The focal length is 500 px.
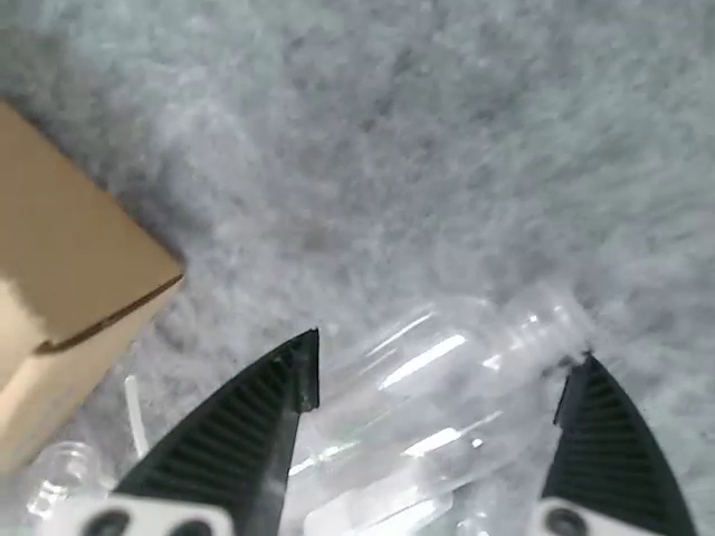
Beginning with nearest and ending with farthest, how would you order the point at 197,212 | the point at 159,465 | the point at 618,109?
the point at 159,465
the point at 618,109
the point at 197,212

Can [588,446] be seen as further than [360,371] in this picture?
No

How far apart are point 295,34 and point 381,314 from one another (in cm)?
7.7

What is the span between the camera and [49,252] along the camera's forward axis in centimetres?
12.1

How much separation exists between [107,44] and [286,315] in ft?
0.29

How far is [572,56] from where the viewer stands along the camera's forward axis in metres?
0.12

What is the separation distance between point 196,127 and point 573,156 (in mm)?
99

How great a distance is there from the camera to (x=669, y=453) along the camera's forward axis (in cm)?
14.2

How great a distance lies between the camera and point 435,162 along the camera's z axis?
0.426ft

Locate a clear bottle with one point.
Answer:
(437, 384)

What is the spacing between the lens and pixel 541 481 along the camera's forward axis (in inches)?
5.97

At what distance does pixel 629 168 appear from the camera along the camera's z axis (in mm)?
123

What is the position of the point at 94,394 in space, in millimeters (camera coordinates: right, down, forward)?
(-94, 43, 174)

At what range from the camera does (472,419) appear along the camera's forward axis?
5.88 inches

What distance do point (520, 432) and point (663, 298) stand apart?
54 millimetres

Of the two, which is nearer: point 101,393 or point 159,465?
point 159,465

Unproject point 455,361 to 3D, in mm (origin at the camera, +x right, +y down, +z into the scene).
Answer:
(25, 26, 145)

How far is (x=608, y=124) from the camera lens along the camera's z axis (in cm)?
12.1
